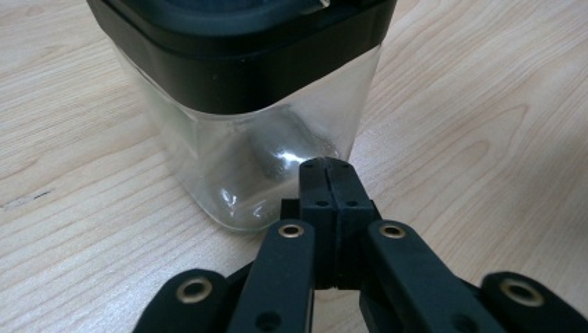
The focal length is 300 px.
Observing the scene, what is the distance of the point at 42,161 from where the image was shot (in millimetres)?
139

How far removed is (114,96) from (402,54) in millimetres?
186

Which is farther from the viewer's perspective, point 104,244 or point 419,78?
point 419,78

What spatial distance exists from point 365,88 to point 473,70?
8.3cm

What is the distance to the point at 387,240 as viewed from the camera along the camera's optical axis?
0.068 meters

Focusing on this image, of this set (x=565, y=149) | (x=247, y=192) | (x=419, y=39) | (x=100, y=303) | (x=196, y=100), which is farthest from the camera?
(x=419, y=39)

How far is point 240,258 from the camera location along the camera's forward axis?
117 millimetres

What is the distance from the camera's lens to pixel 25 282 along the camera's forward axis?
0.352ft

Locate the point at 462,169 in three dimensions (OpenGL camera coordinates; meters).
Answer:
(0.084, -0.001, -0.150)

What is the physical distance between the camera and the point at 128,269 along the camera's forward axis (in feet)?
0.367

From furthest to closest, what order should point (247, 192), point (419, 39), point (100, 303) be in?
point (419, 39), point (247, 192), point (100, 303)

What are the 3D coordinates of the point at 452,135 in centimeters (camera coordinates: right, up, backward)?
(8.7, 1.8, -16.4)

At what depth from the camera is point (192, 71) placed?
2.35 inches

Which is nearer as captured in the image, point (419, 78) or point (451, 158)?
point (451, 158)

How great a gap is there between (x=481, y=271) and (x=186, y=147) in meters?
0.141

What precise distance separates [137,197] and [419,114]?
6.04 inches

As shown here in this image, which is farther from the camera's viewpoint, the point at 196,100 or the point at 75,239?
the point at 75,239

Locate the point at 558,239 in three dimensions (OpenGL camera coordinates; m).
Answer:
(0.115, -0.031, -0.129)

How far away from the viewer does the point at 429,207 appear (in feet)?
0.444

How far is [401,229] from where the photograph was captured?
0.072 metres

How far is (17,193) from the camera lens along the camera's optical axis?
12.8cm

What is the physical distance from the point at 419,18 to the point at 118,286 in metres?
0.270

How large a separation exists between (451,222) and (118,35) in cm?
13.9
